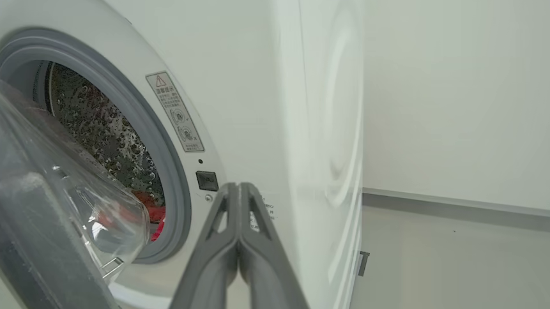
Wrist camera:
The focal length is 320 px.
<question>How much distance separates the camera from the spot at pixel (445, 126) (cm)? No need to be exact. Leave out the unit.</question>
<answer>76</answer>
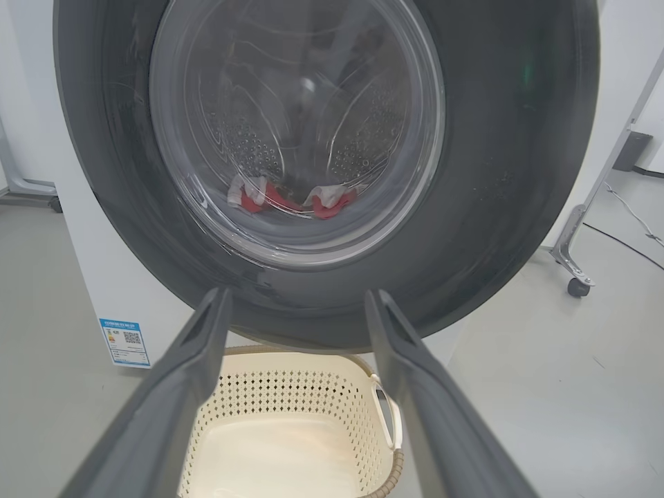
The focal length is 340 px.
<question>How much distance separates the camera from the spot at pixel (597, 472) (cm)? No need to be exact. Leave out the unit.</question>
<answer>56</answer>
